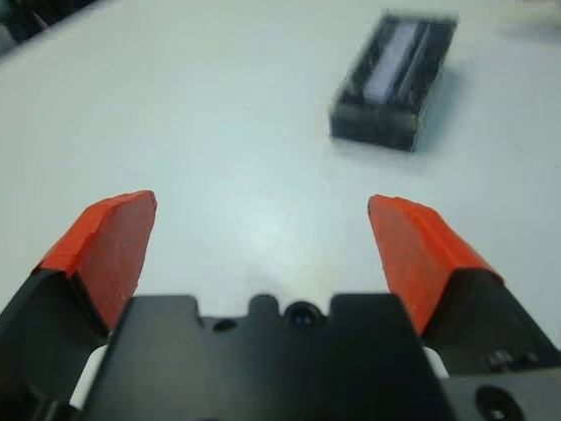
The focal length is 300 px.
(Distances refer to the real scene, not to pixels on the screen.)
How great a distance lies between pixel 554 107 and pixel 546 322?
0.536 feet

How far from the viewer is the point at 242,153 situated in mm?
228

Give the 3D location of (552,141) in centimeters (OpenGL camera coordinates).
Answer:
(16.8, 4.2, -19.5)

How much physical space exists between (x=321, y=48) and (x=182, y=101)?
0.485ft

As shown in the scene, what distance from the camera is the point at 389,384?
4.5 cm

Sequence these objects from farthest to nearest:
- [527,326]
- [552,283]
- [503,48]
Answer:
[503,48] → [552,283] → [527,326]

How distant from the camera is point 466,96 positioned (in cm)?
23.4

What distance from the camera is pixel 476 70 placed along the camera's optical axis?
0.253 meters

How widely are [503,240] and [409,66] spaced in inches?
4.98

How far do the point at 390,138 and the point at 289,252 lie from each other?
0.337 feet

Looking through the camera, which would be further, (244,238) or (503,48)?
(503,48)

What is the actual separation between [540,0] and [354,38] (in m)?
0.195

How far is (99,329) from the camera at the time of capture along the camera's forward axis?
0.079 metres

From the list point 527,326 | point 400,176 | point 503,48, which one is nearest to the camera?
point 527,326

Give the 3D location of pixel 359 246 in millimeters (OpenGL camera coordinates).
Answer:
(42, -19, -165)

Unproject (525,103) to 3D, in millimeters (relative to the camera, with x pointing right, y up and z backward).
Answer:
(170, 74, -220)

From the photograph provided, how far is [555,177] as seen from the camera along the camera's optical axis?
0.176 meters

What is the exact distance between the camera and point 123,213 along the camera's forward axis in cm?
9.4

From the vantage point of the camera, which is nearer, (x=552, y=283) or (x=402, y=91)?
(x=552, y=283)

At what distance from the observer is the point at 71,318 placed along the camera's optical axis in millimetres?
71

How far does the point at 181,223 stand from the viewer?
0.193m

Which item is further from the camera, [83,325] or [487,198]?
[487,198]

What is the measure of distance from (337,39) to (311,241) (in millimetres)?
249
